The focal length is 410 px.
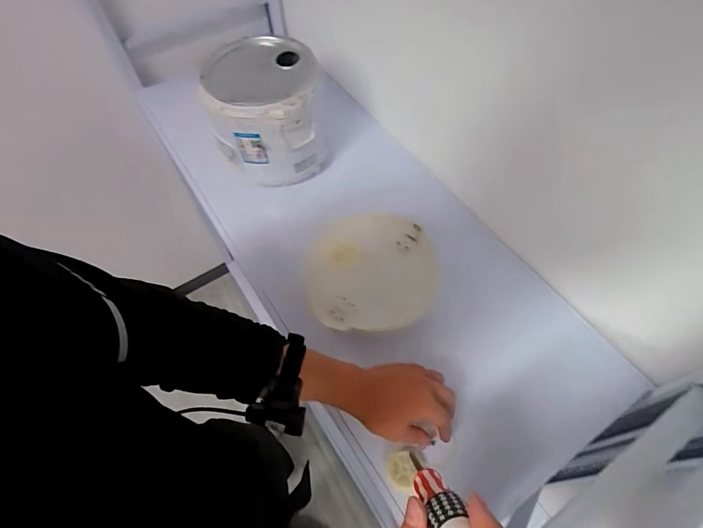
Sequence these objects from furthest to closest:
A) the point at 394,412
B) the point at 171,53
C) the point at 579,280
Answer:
the point at 171,53
the point at 579,280
the point at 394,412

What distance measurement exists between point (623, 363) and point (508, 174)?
35.2 cm

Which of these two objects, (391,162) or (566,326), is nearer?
(566,326)

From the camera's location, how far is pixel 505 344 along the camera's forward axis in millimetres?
618

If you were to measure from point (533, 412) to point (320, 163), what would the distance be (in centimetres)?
57.0

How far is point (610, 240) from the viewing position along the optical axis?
0.599 metres

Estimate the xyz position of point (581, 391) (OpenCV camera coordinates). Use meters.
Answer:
(0.319, 0.177, 0.571)

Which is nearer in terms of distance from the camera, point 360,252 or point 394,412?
point 394,412

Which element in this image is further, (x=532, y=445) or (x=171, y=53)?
(x=171, y=53)

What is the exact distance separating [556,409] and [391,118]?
2.243ft

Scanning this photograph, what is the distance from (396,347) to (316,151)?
38.1 centimetres

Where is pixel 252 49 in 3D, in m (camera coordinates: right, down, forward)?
(-0.173, -0.376, 0.723)

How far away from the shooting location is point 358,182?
90.1 cm

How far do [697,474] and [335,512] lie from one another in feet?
3.676

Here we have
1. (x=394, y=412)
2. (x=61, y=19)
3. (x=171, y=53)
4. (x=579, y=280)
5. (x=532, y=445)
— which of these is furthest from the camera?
(x=171, y=53)

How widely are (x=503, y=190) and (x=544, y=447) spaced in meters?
0.434

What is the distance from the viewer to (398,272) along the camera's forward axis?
0.674 m

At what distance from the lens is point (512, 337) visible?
24.33 inches

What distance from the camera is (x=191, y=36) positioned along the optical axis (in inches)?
41.89

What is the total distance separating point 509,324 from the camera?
626 mm

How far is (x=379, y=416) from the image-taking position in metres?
0.482

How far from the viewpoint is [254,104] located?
654 mm

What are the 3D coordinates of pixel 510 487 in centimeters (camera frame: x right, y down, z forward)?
(21.3, 29.9, 55.1)
